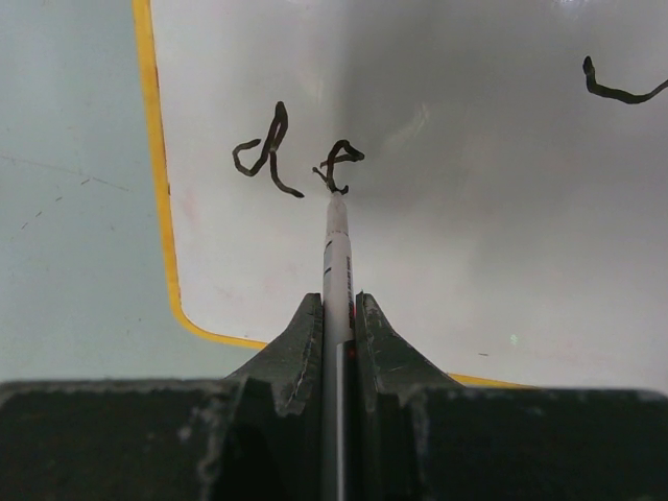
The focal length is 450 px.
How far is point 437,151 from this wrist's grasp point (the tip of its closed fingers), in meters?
0.071

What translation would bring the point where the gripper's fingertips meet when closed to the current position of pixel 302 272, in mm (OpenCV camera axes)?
(-19, -7, 73)

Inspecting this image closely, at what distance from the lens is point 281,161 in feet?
0.600

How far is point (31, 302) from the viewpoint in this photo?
0.928 feet

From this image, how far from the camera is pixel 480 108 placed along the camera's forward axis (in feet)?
0.526

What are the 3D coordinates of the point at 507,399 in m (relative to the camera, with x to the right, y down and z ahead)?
(0.013, 0.011, 0.033)

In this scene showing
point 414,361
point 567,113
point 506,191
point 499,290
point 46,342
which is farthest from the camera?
point 46,342

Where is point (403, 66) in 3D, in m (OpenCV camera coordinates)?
(0.024, -0.063, 0.154)

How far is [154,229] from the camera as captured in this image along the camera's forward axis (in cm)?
29.1

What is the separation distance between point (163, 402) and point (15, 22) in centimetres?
36.9

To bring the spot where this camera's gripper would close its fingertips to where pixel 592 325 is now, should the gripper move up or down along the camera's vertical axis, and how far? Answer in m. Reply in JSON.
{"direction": "down", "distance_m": 0.021}

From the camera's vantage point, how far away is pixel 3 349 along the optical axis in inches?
11.00

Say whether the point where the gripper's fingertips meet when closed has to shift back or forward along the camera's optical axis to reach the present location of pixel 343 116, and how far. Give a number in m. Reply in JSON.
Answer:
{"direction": "forward", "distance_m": 0.018}

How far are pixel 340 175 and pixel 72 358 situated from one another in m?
0.215

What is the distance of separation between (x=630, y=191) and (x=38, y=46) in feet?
1.167

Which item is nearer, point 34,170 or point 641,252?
point 641,252

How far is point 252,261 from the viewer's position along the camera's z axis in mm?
220

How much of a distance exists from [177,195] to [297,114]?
6.8 centimetres

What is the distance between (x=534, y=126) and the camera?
6.41 inches

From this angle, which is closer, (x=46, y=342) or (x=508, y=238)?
(x=508, y=238)

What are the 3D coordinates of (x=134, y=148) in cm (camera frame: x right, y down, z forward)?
(-13.1, -6.6, 29.5)

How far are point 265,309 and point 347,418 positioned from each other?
0.514ft

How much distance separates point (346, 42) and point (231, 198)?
0.270 ft

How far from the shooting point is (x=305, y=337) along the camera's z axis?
0.103 meters

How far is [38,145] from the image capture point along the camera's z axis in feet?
0.960

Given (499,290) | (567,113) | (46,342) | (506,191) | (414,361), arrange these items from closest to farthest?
(414,361) < (567,113) < (506,191) < (499,290) < (46,342)

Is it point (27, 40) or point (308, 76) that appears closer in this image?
point (308, 76)
